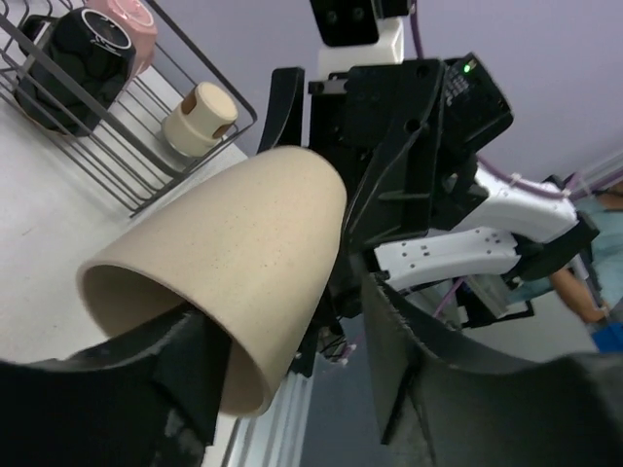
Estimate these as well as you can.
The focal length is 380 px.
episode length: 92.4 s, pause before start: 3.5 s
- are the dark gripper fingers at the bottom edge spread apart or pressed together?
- spread apart
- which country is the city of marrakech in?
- morocco
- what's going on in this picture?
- a black and white robot arm is holding a big beige cup near a wire rack with a few mugs in it, seen from between a gripper's dark fingers.
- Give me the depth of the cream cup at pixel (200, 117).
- The camera sees the cream cup at pixel (200, 117) at a depth of 49.3 centimeters.
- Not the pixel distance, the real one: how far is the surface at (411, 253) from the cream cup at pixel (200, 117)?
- A straight line from the surface at (411, 253) to the cream cup at pixel (200, 117) would be 33.0 centimeters long.
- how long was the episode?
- the episode was 92.4 seconds long.
